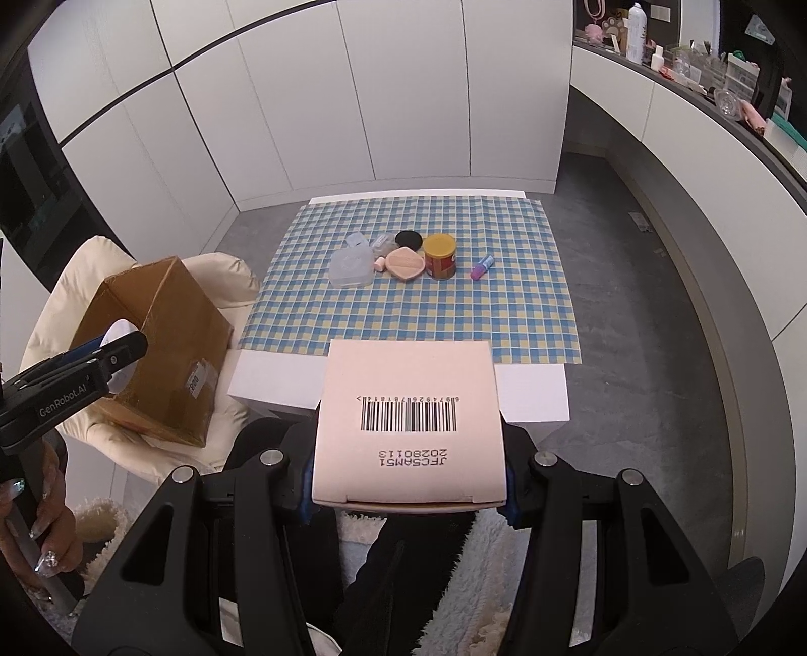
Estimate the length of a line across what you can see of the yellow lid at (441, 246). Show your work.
Physical span: about 5.5 cm
Endpoints: (422, 246), (456, 246)
Span in pixels = 456 - 422 = 34 px
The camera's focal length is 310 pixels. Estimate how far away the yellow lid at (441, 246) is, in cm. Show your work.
Distance from the camera = focal length * physical span / span in pixels = 310 * 5.5 / 34 = 50.1 cm
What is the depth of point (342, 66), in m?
0.949
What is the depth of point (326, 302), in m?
0.547
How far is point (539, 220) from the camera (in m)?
0.606
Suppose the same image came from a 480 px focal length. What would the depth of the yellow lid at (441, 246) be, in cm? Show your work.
Distance from the camera = focal length * physical span / span in pixels = 480 * 5.5 / 34 = 77.6 cm
